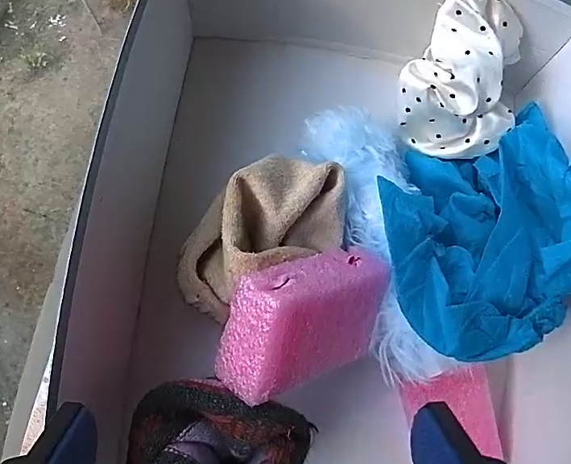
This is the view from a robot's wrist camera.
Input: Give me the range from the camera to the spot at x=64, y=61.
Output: About 1036 millimeters.
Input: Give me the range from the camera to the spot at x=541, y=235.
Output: About 171 millimeters.
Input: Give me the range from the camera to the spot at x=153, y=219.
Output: About 246 millimeters.
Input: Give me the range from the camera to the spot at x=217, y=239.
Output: About 198 millimeters.
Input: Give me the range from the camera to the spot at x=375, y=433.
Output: About 232 millimeters.
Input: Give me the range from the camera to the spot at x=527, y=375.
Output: About 223 millimeters.
